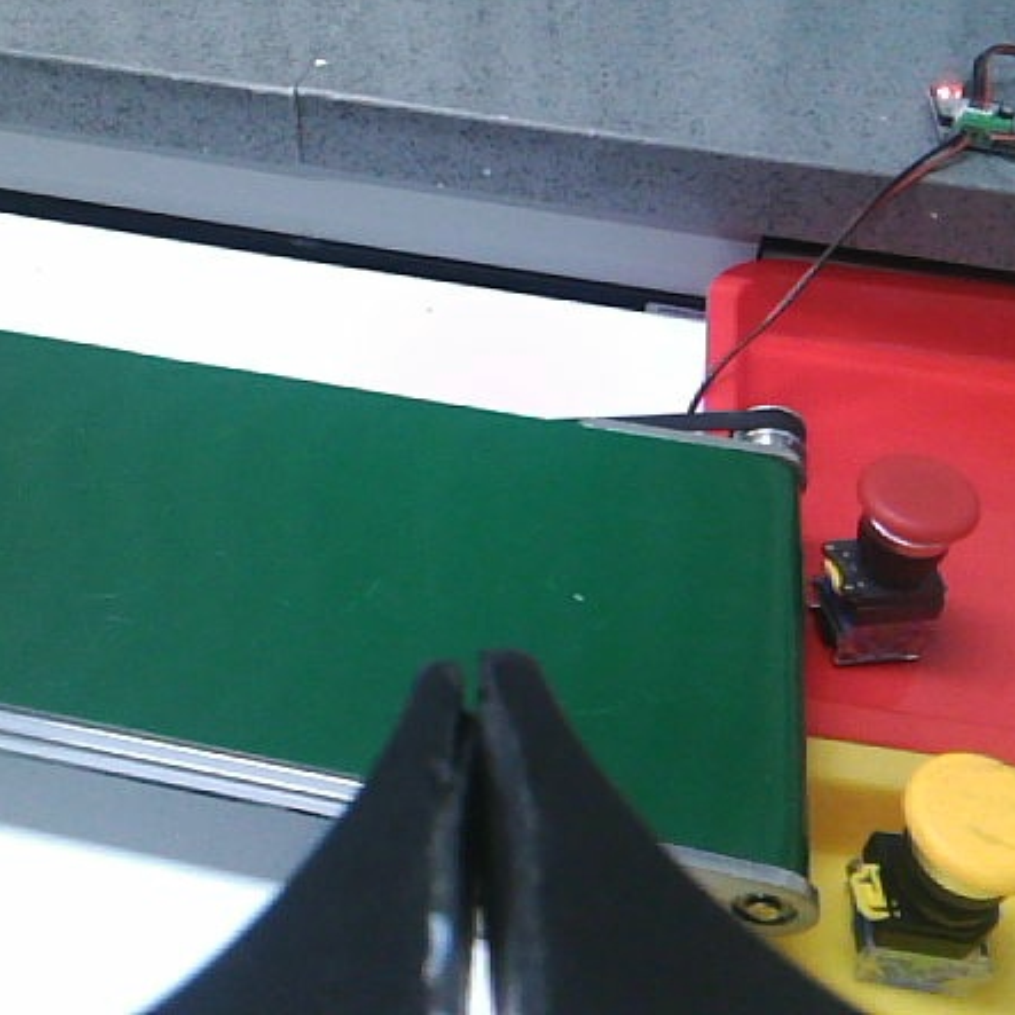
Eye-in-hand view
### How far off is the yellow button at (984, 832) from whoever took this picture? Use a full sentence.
The z-distance from the camera to the yellow button at (984, 832) is 28.5 cm.

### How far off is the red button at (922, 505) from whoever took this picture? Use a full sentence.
The z-distance from the camera to the red button at (922, 505) is 36.7 cm.

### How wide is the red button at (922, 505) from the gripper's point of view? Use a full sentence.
To grasp the red button at (922, 505), the gripper must open about 3.5 cm.

